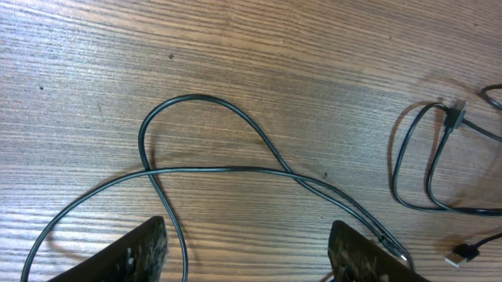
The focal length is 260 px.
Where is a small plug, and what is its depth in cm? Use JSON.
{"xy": [464, 253], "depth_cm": 24.9}
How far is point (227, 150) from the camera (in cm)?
18.4
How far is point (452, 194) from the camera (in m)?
0.237
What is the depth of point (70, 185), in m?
0.167
